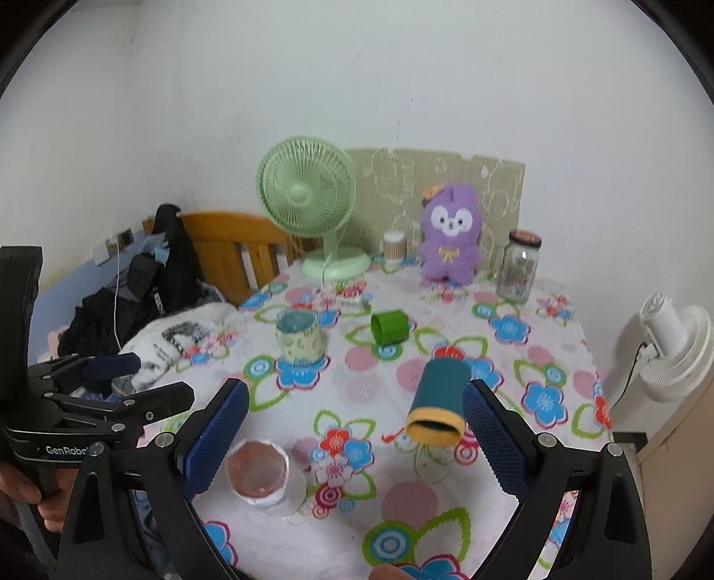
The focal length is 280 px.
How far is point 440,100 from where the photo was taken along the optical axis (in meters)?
0.466

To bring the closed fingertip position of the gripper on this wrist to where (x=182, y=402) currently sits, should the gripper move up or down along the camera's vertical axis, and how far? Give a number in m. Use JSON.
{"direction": "down", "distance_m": 0.022}

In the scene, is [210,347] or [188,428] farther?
[210,347]

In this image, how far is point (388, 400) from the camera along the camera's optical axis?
34.5 cm

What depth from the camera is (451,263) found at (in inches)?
21.94

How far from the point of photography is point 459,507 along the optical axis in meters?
0.212

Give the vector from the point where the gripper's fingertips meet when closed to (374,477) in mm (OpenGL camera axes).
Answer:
(20, -149, -125)

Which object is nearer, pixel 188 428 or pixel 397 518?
pixel 188 428

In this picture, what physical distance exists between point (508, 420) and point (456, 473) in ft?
0.758

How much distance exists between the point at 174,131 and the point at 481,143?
41.60 inches

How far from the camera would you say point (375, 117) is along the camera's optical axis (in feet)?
1.768

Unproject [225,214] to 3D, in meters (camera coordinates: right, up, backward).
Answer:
(-0.432, 0.304, -0.810)

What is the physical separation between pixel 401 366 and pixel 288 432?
0.186m

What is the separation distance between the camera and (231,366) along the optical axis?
0.408 meters

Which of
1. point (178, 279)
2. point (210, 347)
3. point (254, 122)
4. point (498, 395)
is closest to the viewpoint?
point (498, 395)

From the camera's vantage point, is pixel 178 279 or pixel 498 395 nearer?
pixel 498 395

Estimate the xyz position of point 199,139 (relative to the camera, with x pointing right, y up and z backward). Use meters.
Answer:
(-0.547, 0.583, -0.720)

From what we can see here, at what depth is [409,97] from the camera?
1.595ft

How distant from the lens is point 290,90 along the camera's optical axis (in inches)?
21.77

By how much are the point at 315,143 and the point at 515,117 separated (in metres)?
0.440

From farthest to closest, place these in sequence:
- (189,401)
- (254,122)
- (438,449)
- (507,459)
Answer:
(254,122) → (438,449) → (189,401) → (507,459)

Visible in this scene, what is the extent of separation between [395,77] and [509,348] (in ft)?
2.037

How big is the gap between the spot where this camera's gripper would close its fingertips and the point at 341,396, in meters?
0.242

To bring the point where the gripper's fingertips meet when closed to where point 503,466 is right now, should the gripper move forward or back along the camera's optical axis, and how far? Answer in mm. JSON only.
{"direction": "back", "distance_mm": 60}

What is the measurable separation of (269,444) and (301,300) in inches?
14.68

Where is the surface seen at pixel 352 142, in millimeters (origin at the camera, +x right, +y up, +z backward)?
(-7, 402, -594)

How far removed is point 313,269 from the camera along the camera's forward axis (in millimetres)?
650
